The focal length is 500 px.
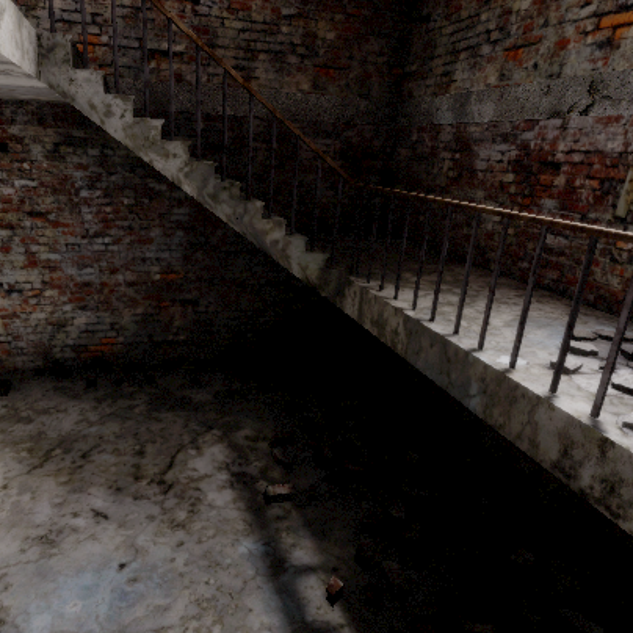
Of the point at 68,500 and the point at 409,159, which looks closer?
the point at 68,500

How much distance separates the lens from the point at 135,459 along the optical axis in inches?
181

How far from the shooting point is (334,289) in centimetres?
458

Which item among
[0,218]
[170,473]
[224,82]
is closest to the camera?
[224,82]

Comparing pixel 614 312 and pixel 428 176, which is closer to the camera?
pixel 614 312

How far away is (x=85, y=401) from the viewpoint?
5.51 m

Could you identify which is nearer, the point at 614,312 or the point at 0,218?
the point at 614,312

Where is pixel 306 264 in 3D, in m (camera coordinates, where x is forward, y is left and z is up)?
(4.40, 0.11, 0.45)

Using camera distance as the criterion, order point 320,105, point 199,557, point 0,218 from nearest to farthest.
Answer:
point 199,557
point 0,218
point 320,105

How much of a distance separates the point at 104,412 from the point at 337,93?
4.78m

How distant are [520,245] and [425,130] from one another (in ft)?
7.07

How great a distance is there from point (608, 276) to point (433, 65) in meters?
3.39

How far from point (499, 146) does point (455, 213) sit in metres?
0.86

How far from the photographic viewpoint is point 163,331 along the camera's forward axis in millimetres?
6579

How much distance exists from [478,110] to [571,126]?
4.03 feet

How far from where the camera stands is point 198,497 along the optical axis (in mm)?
4187

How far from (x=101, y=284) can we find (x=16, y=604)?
391cm

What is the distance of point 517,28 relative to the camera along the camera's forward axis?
15.8ft

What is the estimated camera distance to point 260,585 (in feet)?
11.2

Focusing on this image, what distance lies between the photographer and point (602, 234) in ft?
7.45

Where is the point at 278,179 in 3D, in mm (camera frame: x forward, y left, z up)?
(6495, 532, 1759)

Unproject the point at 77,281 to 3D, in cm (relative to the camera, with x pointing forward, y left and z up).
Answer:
(599, 300, 44)

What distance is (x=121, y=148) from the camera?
18.8ft
